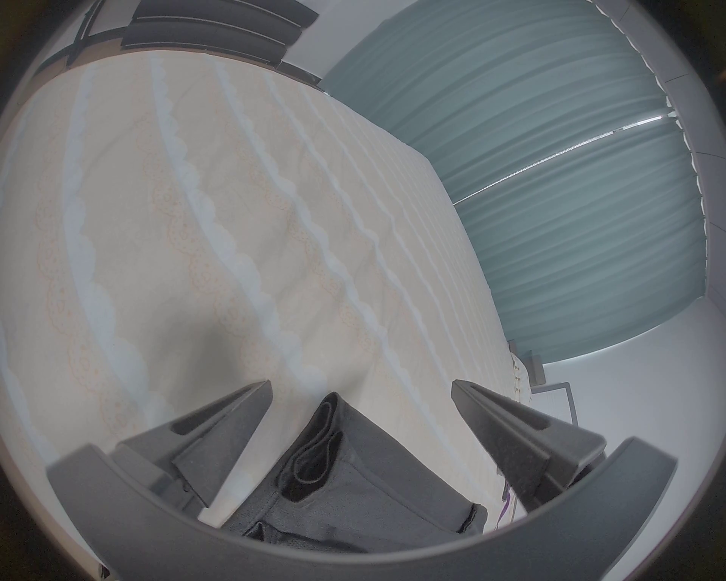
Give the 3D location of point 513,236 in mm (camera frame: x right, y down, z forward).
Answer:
(1102, -397, 1175)

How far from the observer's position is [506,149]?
3.141 feet

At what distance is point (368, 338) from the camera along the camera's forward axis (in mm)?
174

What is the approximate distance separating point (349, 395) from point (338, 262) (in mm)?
113

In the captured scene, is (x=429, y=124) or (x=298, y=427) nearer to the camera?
(x=298, y=427)

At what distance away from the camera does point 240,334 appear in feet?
0.320

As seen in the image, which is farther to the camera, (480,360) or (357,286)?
(480,360)

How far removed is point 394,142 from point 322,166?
51.9cm

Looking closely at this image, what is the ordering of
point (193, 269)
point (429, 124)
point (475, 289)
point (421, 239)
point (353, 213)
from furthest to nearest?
1. point (429, 124)
2. point (475, 289)
3. point (421, 239)
4. point (353, 213)
5. point (193, 269)

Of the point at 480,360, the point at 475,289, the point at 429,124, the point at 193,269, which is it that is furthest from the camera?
the point at 429,124

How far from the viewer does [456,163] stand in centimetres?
116.8

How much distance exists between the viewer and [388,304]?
0.212m

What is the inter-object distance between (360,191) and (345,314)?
0.178 metres

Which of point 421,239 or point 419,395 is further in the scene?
point 421,239

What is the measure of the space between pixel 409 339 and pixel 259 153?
0.821 ft

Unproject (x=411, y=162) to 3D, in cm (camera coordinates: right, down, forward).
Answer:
(17.5, -45.8, 60.7)

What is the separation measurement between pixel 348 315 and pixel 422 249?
24.6 cm

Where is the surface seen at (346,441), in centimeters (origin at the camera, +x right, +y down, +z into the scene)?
(-1.0, 9.7, 10.7)

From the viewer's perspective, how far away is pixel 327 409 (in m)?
0.119

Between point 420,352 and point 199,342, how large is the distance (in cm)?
22.5

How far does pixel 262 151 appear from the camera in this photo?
14.6cm

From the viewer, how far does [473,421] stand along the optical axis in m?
0.066

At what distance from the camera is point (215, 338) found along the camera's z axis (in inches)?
3.40
